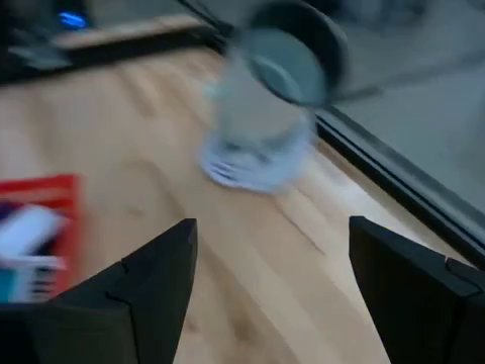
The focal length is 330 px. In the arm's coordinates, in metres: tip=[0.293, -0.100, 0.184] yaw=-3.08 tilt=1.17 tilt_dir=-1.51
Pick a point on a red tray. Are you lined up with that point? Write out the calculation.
Red tray: pixel (52, 192)
Spot straight below the gripper: below the image
Error right in the image ≈ -0.208 m
Error up in the image ≈ 0.158 m
Image right, in the arm's axes = (cos(yaw), sin(yaw)) = (cos(-3.08), sin(-3.08)) = (-0.998, -0.062)
Image up, in the arm's axes = (-sin(yaw), cos(yaw)) = (0.062, -0.998)
Move = error right × image right + error up × image up = -0.208 × (-0.998, -0.062) + 0.158 × (0.062, -0.998) = (0.217, -0.145) m
Goal = tip + move = (0.293, -0.100) + (0.217, -0.145) = (0.510, -0.245) m
Length of the move = √(0.217² + (-0.145)²) = 0.261 m
Lined up (within 0.02 m)? 0.261 ≥ 0.02, so no
